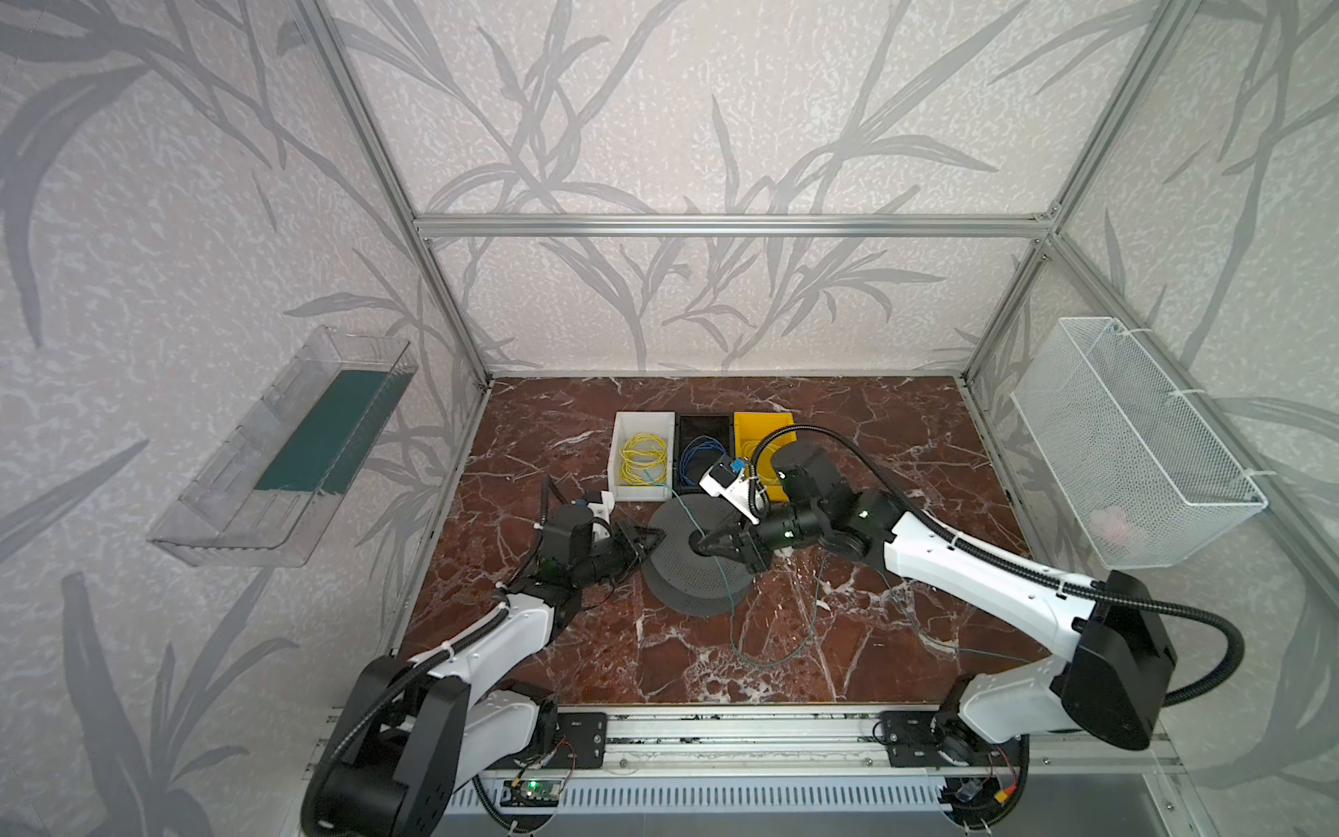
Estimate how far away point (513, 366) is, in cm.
126.2
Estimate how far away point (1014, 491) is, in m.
1.082
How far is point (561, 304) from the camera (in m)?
1.131
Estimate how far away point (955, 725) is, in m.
0.661
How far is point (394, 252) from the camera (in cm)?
94.1
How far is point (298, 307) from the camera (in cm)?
72.3
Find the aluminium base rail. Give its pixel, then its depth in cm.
(641, 742), 76.4 cm
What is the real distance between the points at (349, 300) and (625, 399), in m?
0.555
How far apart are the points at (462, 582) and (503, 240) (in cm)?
64.9
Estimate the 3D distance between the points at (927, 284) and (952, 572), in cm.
77.5
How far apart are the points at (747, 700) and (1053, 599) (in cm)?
50.1
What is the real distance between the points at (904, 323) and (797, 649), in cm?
75.3
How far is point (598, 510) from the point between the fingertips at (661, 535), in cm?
11.7
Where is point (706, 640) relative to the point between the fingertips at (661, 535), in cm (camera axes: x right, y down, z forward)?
7.5, 17.1, -1.5
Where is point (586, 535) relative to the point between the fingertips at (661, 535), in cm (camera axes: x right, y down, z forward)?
-8.8, -3.7, -16.7
